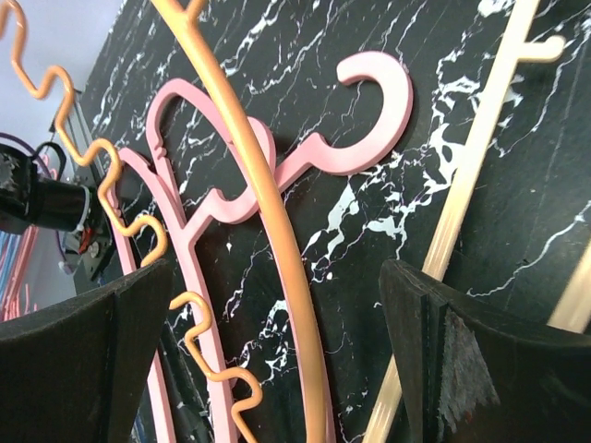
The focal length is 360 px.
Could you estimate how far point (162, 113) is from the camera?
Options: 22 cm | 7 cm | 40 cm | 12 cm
40 cm

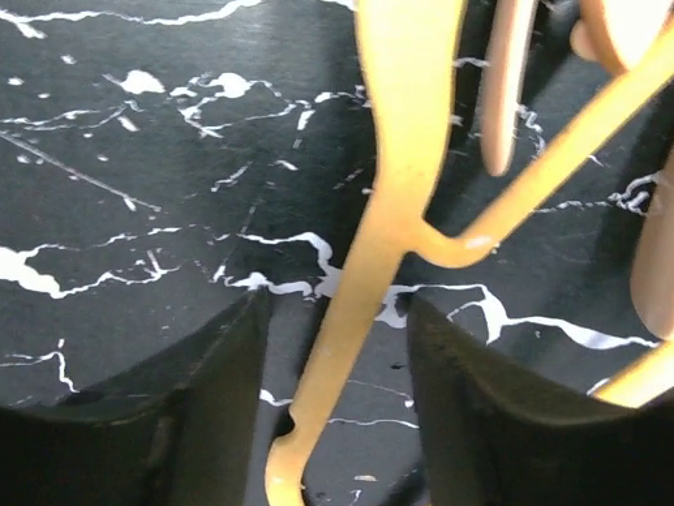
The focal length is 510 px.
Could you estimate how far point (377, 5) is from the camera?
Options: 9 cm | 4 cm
9 cm

